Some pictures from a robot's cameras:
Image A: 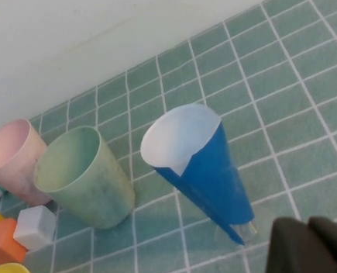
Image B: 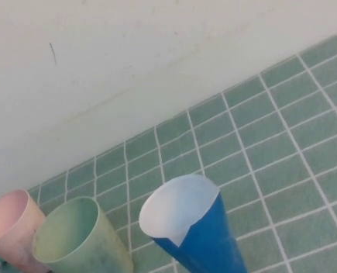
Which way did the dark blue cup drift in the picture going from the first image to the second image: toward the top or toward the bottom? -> toward the bottom
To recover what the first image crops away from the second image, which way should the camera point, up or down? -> up
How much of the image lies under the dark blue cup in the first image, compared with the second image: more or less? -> more
